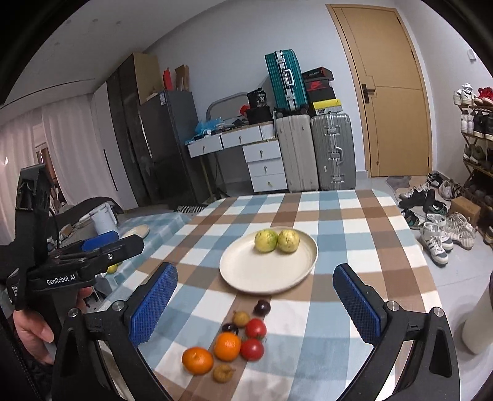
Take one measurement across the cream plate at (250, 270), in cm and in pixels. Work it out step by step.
Actual size: about 20.1 cm
Opposite edges: (219, 265), (316, 259)
Apparent size = sqrt((316 - 219)^2 + (265 - 259)^2) = 97 px
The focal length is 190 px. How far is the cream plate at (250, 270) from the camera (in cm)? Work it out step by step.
Depth = focal length * actual size / apparent size = 190 * 20.1 / 97 = 39.4 cm
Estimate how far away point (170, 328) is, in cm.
27.3
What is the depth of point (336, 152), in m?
1.611
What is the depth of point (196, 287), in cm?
36.9
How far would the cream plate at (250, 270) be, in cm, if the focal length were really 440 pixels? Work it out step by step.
Depth = focal length * actual size / apparent size = 440 * 20.1 / 97 = 91.2 cm
